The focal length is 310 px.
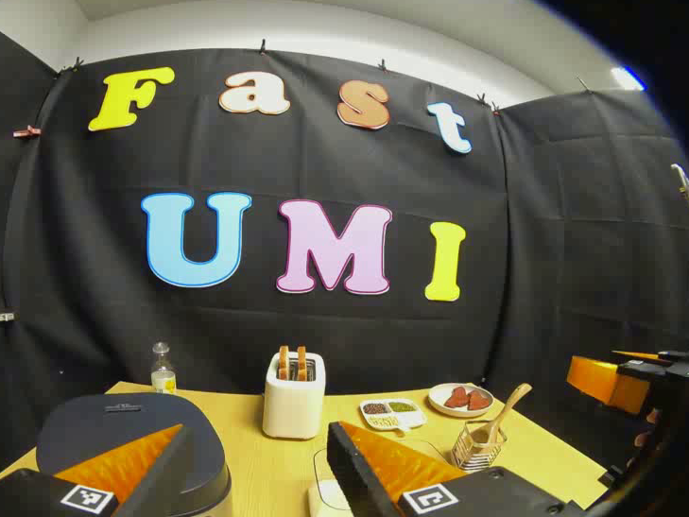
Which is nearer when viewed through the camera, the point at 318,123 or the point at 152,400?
the point at 152,400

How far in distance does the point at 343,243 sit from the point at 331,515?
76.8 centimetres

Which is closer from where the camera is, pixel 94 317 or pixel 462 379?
pixel 94 317

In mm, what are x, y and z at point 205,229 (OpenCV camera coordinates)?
(-389, -103, 791)

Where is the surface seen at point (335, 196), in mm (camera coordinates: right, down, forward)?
(-19, -210, 886)

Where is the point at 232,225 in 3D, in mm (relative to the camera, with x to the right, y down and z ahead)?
(-314, -112, 813)

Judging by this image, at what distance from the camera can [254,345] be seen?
0.794 metres

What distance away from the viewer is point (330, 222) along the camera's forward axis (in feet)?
2.927

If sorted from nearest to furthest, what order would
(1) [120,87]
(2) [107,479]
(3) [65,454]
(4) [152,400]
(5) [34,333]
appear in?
(2) [107,479]
(3) [65,454]
(4) [152,400]
(5) [34,333]
(1) [120,87]

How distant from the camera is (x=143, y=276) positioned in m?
0.720

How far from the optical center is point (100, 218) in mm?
698

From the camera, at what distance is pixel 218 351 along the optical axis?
29.82 inches

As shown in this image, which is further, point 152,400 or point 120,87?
point 120,87

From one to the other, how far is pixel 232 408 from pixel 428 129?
1151 mm

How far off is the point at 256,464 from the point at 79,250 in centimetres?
82.8

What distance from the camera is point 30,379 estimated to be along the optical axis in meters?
0.488

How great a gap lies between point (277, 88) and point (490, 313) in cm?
109.8

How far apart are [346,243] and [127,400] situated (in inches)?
28.67

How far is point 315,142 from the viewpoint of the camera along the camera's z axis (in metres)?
0.884

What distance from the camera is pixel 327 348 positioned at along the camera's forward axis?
2.797ft

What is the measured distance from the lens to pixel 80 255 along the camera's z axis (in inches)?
25.26

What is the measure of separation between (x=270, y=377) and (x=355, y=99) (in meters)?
0.990

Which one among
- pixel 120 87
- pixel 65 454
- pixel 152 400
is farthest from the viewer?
pixel 120 87
